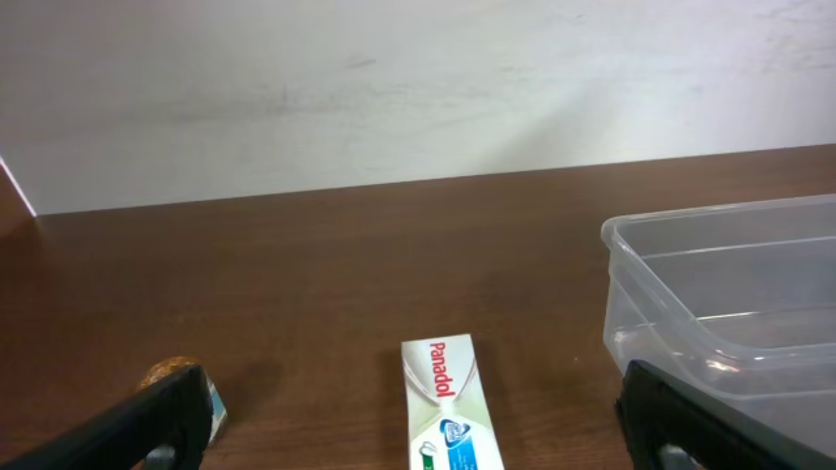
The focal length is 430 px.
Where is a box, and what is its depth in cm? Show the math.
Position in the image: (451, 428)
Edge pixels: (408, 407), (484, 401)
Size in the image = √((484 − 408)² + (407 − 401)²) = 76 px
Real size ≈ 4.5 cm
Distance from the camera = focal length × real size / size in the image = 430 × 4.5 / 76 = 25.5 cm
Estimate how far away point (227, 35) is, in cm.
51.1
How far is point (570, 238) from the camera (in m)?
0.455
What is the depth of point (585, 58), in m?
0.550
